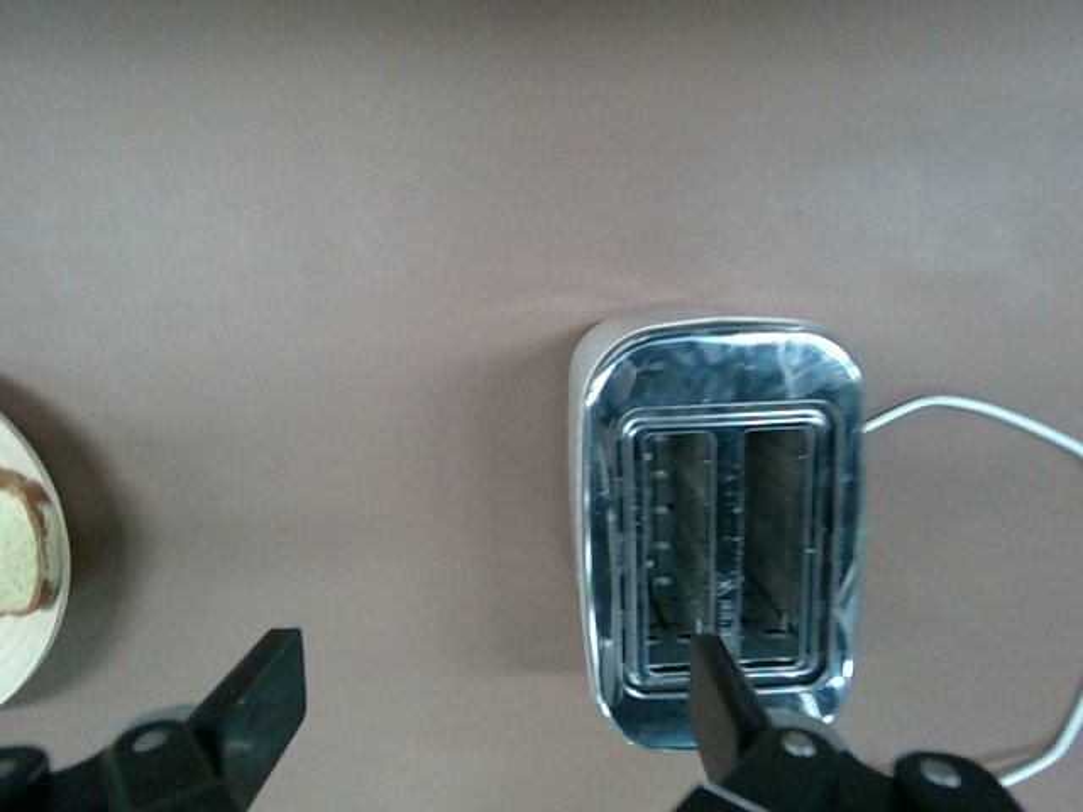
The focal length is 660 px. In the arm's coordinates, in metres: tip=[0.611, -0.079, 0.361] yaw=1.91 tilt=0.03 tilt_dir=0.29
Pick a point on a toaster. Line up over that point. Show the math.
Toaster: at (718, 526)
Going straight down, the gripper lands at: (528, 415)
Gap right in the image: about 0.105 m
Gap up in the image: about -0.035 m
Image right, in the arm's axes = (cos(yaw), sin(yaw)) = (cos(1.91), sin(1.91)) = (-0.333, 0.943)
Image up, in the arm's axes = (-sin(yaw), cos(yaw)) = (-0.943, -0.333)
Move = gap right * image right + gap up * image up = 0.105 * (-0.333, 0.943) + (-0.035) * (-0.943, -0.333) = (-0.002, 0.111) m
Target = tip + move = (0.611, -0.079) + (-0.002, 0.111) = (0.609, 0.032) m
Distance to move = sqrt((-0.002)^2 + 0.111^2) = 0.111 m
Lined up already (within 0.02 m)? 0.111 >= 0.02, so no
